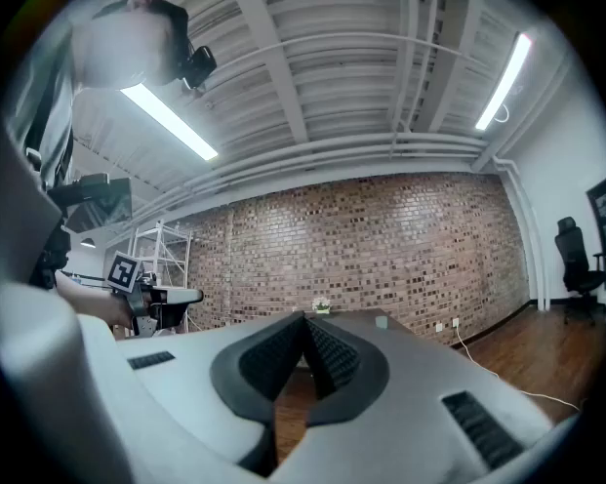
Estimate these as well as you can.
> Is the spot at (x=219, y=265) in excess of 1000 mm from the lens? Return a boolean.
true
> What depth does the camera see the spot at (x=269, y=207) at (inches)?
Its depth is about 77.2 in.
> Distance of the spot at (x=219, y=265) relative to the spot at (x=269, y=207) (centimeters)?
Best guess: 111.1 cm.
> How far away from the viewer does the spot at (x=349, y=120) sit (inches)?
Estimated at 58.7 in.
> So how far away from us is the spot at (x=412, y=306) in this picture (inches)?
About 52.1 in.
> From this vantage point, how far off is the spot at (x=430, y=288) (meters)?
I'd say 1.314 m.
